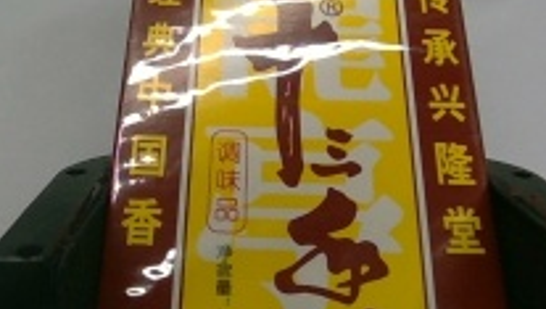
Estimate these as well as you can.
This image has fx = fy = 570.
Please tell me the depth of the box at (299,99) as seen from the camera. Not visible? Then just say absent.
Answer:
86 mm
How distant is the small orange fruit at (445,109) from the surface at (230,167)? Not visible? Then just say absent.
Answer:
absent
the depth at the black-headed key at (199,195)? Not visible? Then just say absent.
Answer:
absent
